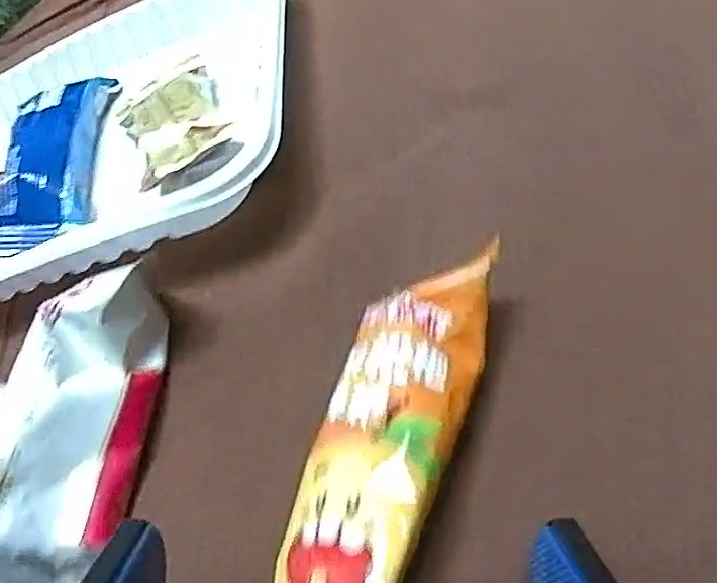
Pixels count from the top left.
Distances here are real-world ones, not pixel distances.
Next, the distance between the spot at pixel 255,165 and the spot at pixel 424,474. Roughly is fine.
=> Somewhere around 4 inches.
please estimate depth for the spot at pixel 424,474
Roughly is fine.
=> The camera is 5 inches from the spot at pixel 424,474.
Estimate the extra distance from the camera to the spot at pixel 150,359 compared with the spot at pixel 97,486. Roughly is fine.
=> About 1 inch.
